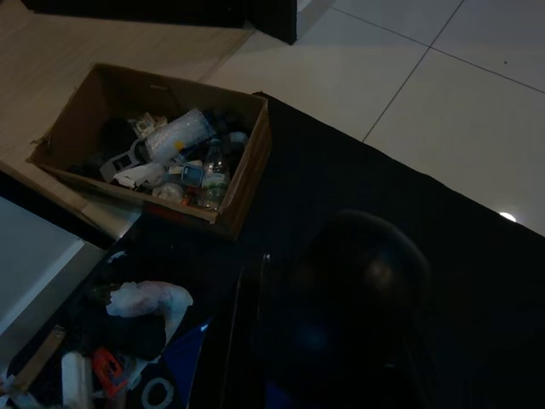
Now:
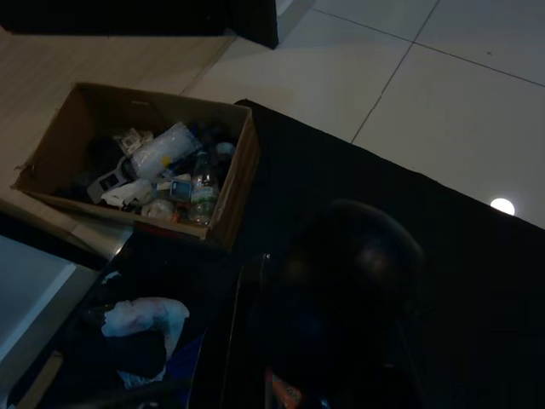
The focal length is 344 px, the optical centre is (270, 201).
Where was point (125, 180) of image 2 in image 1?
[138, 162]
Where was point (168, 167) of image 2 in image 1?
[180, 152]
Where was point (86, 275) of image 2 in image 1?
[93, 253]
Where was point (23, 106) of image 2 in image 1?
[40, 84]
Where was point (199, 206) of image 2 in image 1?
[210, 192]
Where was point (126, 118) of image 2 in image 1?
[142, 101]
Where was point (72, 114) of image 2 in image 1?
[90, 94]
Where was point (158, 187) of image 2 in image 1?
[170, 171]
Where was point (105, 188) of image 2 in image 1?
[117, 168]
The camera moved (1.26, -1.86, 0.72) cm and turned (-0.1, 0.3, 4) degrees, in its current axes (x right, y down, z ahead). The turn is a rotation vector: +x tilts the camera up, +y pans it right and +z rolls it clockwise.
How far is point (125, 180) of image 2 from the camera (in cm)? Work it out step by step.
Same point in image 1: (138, 162)
Lens distortion: small
Corrected for the turn = (138, 162) rotated by (0.1, -0.3, -4) degrees = (133, 171)
Disparity in y = 171 - 180 = -9 px, too small to triangulate
Depth by eye ≈ 67.8 cm
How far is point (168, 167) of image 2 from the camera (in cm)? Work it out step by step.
Same point in image 1: (180, 152)
Lens distortion: small
Corrected for the turn = (180, 152) rotated by (0.1, -0.3, -4) degrees = (175, 158)
Disparity in y = 158 - 167 = -9 px, too small to triangulate
Depth by eye ≈ 68.3 cm
